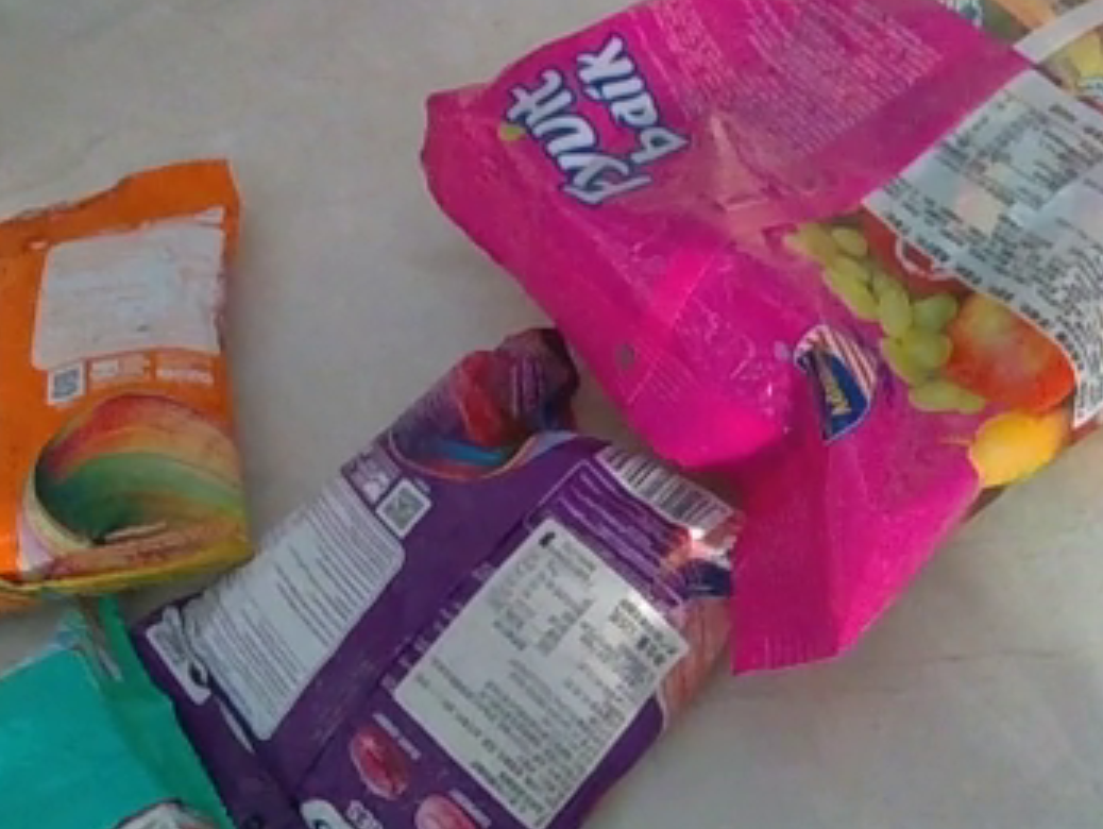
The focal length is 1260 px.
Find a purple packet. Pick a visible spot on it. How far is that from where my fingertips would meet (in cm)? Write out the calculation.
Where the fingertips would meet: at (556, 770), depth ≈ 9.3 cm
Purple packet: at (463, 642), depth ≈ 30.9 cm
Forward = object depth − fingertip depth = 30.9 − 9.3 = 21.6 cm
Right of the fingertips ≈ -1.9 cm
Down from the fingertips ≈ 5.0 cm
Distance = √(forward² + right² + down²) = √(21.6² + (-1.9)² + 5.0²) = 22.3 cm
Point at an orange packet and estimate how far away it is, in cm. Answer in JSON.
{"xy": [58, 460], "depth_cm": 36.0}
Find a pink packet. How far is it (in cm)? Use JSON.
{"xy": [894, 199], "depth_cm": 35.0}
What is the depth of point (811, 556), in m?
0.29
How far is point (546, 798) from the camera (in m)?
0.30
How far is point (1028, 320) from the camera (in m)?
0.31
